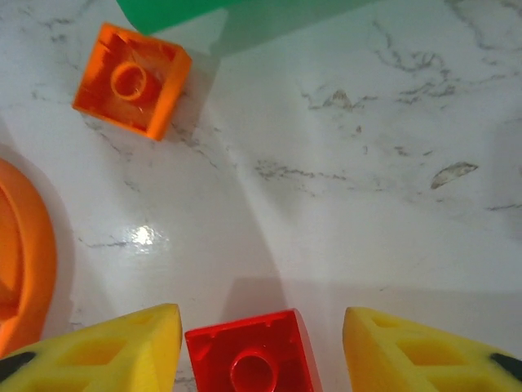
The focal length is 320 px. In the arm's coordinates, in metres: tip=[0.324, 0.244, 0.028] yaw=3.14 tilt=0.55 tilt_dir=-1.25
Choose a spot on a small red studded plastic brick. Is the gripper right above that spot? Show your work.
Small red studded plastic brick: at (262, 353)
Spot straight below the gripper: (262, 322)
Offset right in the image ~ 0.000 m
Offset up in the image ~ -0.007 m
Image right, in the arm's axes = (cos(yaw), sin(yaw)) = (cos(3.14), sin(3.14)) = (-1.000, 0.002)
Image up, in the arm's axes = (-sin(yaw), cos(yaw)) = (-0.002, -1.000)
Move = offset right * image right + offset up * image up = 0.000 * (-1.000, 0.002) + (-0.007) * (-0.002, -1.000) = (0.000, 0.007) m
New position = tip + move = (0.324, 0.244) + (0.000, 0.007) = (0.324, 0.251) m
Length of the move = sqrt(0.000**2 + 0.007**2) = 0.007 m
Lined up (within 0.02 m)? 0.007 < 0.02, so yes
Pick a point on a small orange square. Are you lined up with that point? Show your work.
Small orange square: at (134, 77)
Spot straight below the gripper: (262, 322)
Offset right in the image ~ -0.046 m
Offset up in the image ~ 0.079 m
Image right, in the arm's axes = (cos(yaw), sin(yaw)) = (cos(3.14), sin(3.14)) = (-1.000, 0.002)
Image up, in the arm's axes = (-sin(yaw), cos(yaw)) = (-0.002, -1.000)
Move = offset right * image right + offset up * image up = -0.046 * (-1.000, 0.002) + 0.079 * (-0.002, -1.000) = (0.046, -0.079) m
New position = tip + move = (0.324, 0.244) + (0.046, -0.079) = (0.370, 0.165) m
Length of the move = sqrt(0.046**2 + (-0.079)**2) = 0.091 m
Lined up (within 0.02 m)? 0.091 >= 0.02, so no
